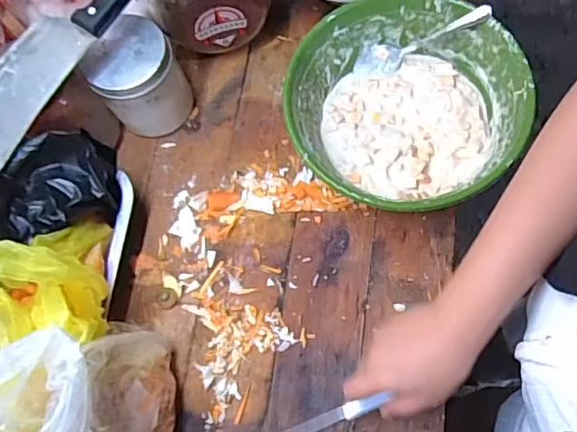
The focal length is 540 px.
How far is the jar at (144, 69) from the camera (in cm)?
58.2
